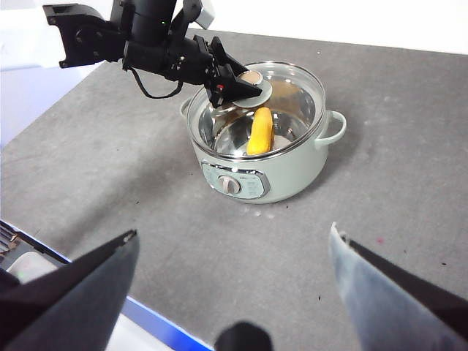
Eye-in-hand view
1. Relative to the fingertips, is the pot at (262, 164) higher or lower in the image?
higher
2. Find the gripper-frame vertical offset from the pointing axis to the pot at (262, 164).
3.7 inches down
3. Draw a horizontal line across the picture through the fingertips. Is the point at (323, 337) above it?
no
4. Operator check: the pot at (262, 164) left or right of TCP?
right
